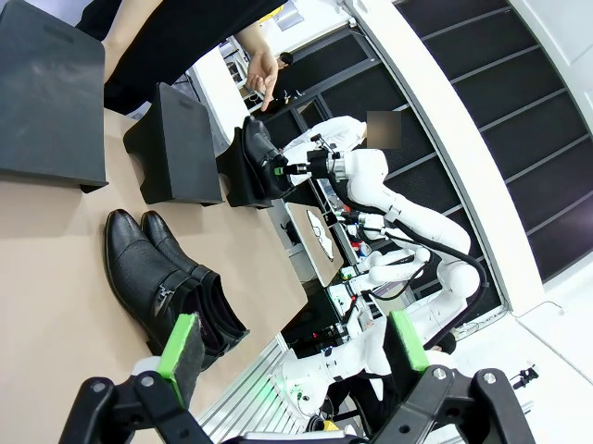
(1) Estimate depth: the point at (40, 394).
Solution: The point at (40, 394) sits about 246 mm away.
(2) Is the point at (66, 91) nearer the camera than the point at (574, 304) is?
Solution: Yep.
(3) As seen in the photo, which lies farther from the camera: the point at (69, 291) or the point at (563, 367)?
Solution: That's the point at (563, 367).
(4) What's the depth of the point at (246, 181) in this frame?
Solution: Maybe 985 mm.
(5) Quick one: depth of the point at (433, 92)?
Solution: Its depth is about 3706 mm.
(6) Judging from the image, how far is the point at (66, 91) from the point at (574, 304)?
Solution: approx 4219 mm
